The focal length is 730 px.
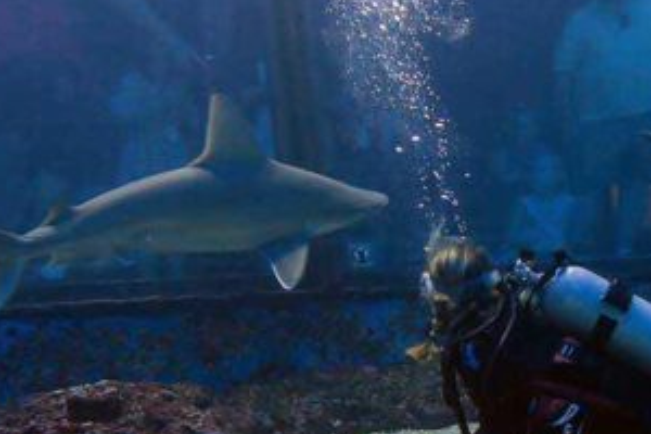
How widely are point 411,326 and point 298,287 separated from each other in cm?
105

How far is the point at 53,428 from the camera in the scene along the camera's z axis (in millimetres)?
4071

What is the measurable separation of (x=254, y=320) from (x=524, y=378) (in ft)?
12.0

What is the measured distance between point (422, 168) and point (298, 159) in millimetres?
6655

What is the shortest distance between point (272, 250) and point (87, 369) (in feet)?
6.02

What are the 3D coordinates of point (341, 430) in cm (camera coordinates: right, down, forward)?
(11, 142, 481)

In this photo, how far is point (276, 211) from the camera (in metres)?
6.69

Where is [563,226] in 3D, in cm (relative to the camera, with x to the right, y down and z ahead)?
(490, 18, 1469)

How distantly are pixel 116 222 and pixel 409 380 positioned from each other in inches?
107

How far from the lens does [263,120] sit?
10086 millimetres

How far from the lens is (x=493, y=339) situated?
9.59 feet

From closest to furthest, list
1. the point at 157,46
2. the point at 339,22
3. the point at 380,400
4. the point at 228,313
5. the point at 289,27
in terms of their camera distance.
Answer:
1. the point at 380,400
2. the point at 228,313
3. the point at 289,27
4. the point at 339,22
5. the point at 157,46

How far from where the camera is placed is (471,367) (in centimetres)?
295

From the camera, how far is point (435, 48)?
15.8m

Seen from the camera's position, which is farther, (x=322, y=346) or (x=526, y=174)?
(x=526, y=174)

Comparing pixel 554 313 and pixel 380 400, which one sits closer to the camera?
pixel 554 313

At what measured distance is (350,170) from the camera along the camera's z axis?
841cm

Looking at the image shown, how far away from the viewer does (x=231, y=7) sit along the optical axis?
11932 mm

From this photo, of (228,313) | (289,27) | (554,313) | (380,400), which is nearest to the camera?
(554,313)

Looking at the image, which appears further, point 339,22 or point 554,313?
point 339,22

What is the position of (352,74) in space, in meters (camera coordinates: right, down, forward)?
(0.40, -1.84, 10.05)

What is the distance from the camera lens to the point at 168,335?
19.6ft

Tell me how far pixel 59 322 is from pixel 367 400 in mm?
2422
